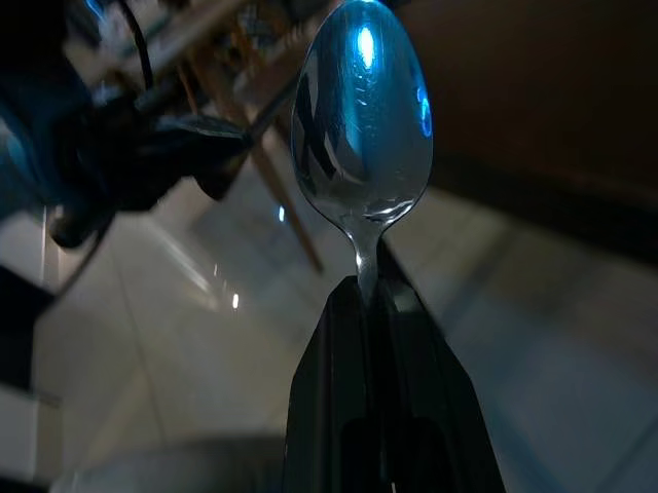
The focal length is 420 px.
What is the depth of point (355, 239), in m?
0.12
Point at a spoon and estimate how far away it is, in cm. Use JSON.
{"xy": [362, 117], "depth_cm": 11.5}
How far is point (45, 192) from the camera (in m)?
0.20
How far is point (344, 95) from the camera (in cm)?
11.6
